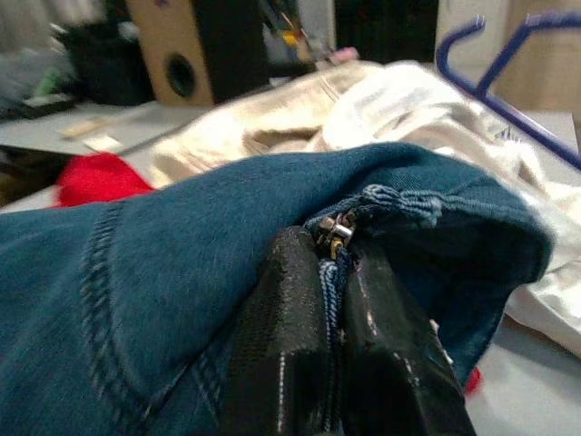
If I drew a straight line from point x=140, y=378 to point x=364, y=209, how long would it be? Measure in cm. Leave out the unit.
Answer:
6.3
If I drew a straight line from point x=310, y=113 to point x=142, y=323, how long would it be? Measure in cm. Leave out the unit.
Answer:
36.4
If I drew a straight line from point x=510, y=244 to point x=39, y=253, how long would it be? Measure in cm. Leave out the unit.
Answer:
13.4
